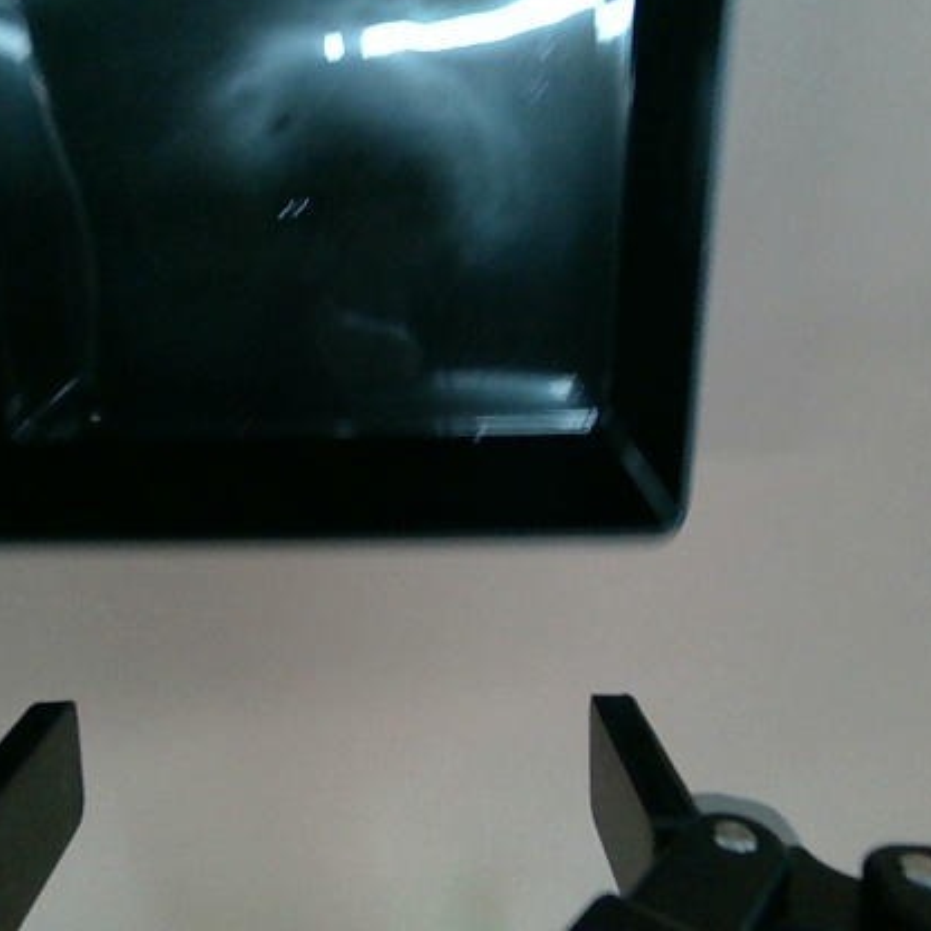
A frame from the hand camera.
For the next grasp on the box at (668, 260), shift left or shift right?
Right, as far as I can tell.
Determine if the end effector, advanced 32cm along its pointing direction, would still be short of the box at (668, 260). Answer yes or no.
No.
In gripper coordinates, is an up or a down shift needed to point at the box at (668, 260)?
The gripper should go up.
